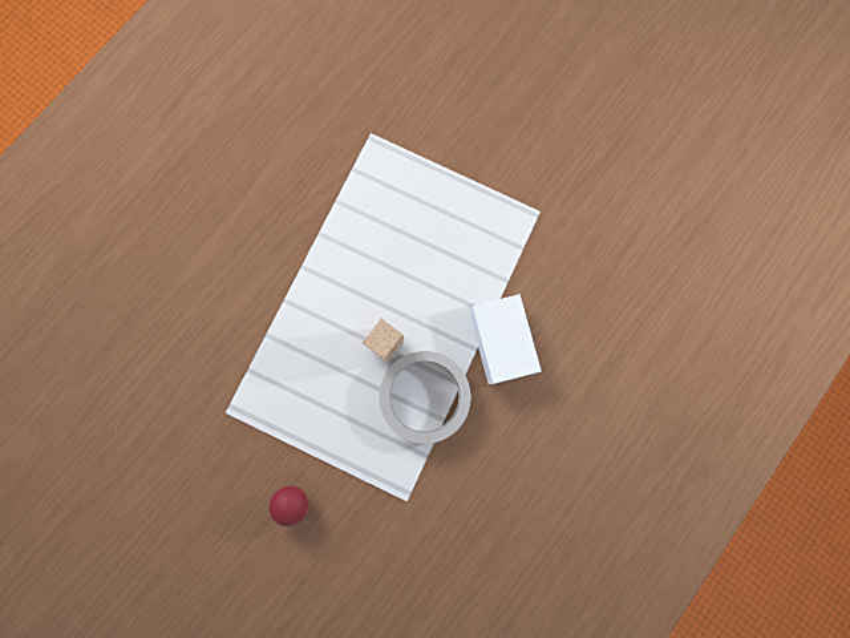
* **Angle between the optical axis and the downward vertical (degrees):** 7
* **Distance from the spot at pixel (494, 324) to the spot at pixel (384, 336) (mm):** 122
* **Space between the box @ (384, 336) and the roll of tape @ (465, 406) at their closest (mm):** 7
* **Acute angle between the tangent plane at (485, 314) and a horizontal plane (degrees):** 0
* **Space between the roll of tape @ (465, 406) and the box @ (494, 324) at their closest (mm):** 24
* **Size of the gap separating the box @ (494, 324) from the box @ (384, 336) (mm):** 79
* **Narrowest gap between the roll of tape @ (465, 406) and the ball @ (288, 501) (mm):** 112
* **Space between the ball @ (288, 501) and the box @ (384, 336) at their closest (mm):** 159
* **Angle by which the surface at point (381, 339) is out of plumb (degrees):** 90
